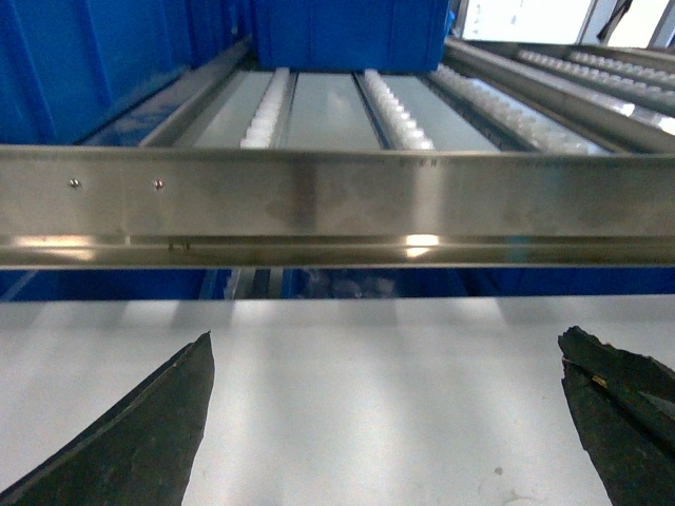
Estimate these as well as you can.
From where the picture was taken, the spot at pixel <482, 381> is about 36 cm away.
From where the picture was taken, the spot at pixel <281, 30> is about 70 cm away.
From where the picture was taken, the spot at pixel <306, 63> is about 74 cm away.
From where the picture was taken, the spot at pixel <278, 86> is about 62 cm away.
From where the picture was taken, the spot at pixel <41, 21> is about 30 cm away.
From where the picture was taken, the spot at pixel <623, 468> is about 8 cm away.
